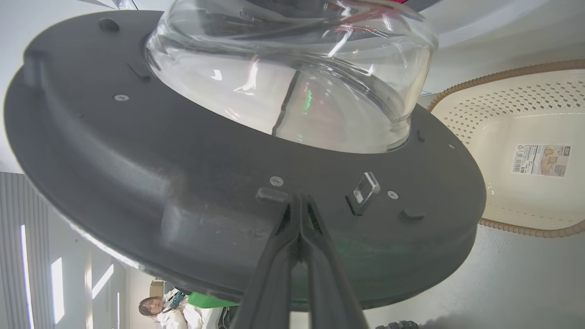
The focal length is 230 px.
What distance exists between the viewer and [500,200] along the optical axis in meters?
0.397

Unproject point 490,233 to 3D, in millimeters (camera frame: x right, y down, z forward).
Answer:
(396, 135, 432)

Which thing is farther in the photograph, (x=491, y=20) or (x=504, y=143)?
(x=504, y=143)

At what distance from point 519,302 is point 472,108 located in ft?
1.196

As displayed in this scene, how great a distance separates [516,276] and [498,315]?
3.26 inches

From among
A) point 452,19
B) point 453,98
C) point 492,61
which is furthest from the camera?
point 453,98

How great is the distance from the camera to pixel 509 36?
0.931 ft

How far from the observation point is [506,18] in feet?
0.834

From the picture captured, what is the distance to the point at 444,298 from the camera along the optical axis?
48.9cm

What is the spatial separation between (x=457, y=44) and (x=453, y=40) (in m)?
0.012

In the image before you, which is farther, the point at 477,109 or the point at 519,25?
the point at 477,109

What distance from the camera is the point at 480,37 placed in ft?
0.996

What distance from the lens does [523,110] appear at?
386 millimetres

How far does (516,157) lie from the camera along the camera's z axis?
39.8cm

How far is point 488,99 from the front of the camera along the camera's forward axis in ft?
1.356

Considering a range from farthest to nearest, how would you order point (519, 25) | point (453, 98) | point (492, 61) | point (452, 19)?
point (453, 98) > point (492, 61) > point (452, 19) > point (519, 25)

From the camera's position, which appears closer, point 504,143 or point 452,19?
point 452,19

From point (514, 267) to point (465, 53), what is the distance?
0.389 metres

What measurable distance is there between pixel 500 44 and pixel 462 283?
18.11 inches

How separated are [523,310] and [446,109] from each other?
15.18 inches

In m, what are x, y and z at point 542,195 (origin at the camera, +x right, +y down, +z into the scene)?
(0.423, 0.049, 0.356)

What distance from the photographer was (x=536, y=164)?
0.368m

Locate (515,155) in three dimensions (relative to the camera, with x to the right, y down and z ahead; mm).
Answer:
(417, -20, 400)
